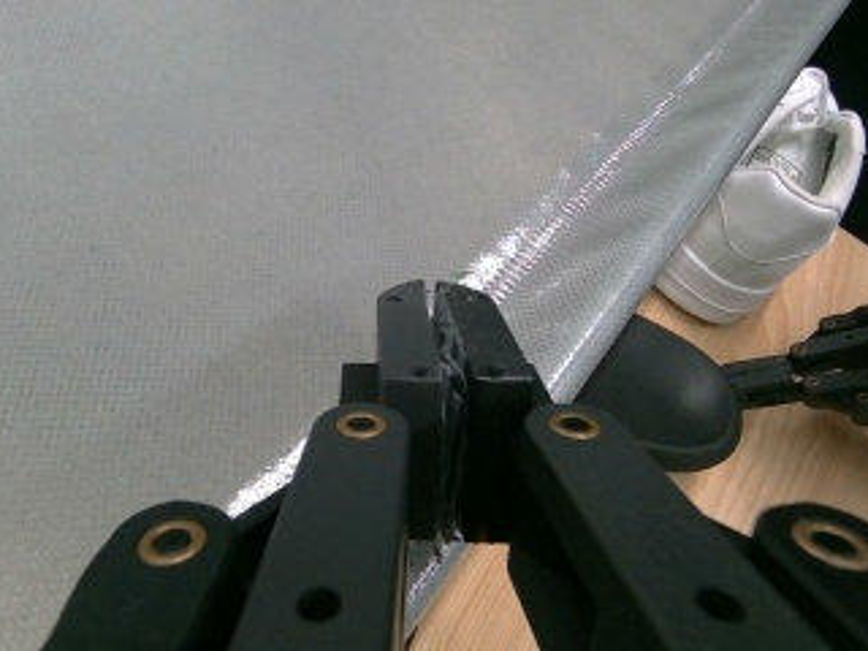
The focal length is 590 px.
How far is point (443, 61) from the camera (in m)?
0.174
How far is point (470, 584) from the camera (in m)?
0.282
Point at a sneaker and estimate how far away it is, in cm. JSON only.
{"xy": [766, 223], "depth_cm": 33.2}
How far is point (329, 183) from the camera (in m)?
0.151
